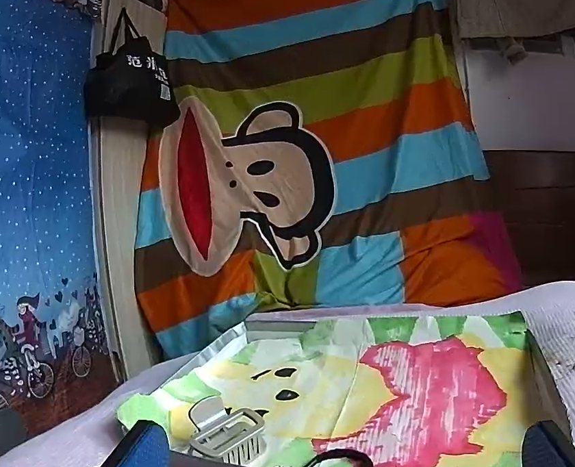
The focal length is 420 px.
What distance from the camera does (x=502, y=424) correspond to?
0.283 meters

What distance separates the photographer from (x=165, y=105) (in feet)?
4.587

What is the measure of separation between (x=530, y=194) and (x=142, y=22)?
1.673m

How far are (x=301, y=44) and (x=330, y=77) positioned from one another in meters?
0.199

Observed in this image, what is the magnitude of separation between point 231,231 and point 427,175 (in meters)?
0.704

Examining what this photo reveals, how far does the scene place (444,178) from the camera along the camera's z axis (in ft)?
4.650

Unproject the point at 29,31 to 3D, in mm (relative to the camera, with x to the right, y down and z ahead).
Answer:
(-750, -607, 941)

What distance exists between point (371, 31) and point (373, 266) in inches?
40.24

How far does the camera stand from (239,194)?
148.6cm

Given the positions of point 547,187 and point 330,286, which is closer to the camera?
point 330,286

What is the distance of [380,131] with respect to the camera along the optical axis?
60.12 inches

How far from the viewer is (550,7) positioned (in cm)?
133.4

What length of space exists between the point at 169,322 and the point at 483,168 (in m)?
1.274

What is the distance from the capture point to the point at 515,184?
4.790 ft

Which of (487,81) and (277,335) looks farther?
(487,81)

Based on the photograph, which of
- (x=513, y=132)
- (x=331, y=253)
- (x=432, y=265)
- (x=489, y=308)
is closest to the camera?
(x=489, y=308)

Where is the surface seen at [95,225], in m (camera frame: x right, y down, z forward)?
(-0.628, -0.045, 1.278)

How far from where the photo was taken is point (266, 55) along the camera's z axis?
166.2 centimetres

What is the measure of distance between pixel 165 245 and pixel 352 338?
3.651 ft

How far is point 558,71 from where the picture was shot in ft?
4.658

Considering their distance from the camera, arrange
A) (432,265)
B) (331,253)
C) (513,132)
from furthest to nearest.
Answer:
1. (513,132)
2. (331,253)
3. (432,265)

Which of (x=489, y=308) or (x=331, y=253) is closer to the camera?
(x=489, y=308)

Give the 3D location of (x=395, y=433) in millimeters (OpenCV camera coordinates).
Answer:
(84, 158, 300)
